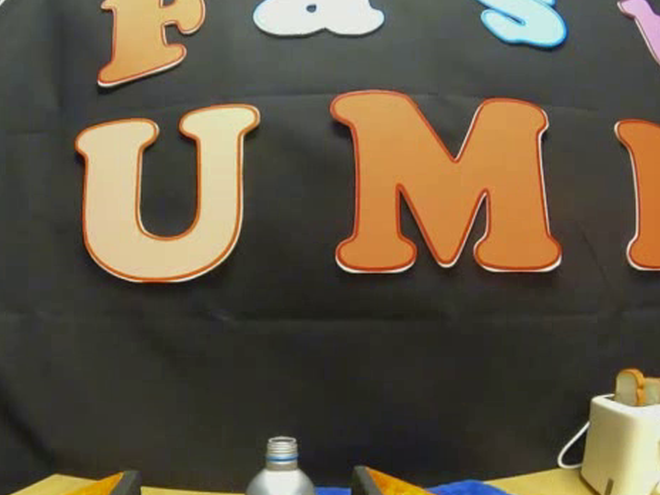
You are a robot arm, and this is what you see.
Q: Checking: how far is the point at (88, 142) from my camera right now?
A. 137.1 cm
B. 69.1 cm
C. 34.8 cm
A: B
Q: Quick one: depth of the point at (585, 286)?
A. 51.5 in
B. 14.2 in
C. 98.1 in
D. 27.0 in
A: D
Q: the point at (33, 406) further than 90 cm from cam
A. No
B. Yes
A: A
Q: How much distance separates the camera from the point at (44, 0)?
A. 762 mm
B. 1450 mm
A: A
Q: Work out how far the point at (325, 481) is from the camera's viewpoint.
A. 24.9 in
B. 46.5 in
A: A
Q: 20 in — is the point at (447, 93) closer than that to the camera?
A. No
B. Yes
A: A
